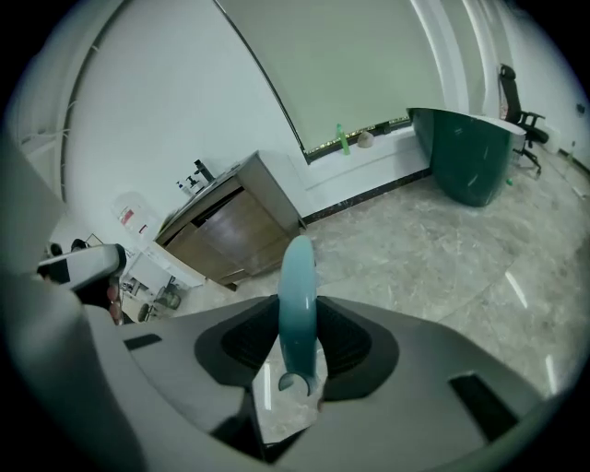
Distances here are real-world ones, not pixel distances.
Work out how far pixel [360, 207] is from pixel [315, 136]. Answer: 720 mm
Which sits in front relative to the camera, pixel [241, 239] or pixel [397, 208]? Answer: pixel [241, 239]
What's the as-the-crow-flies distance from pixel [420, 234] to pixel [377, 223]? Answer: 324 mm
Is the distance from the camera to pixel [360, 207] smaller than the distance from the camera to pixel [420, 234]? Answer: no
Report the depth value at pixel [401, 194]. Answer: 1053 mm
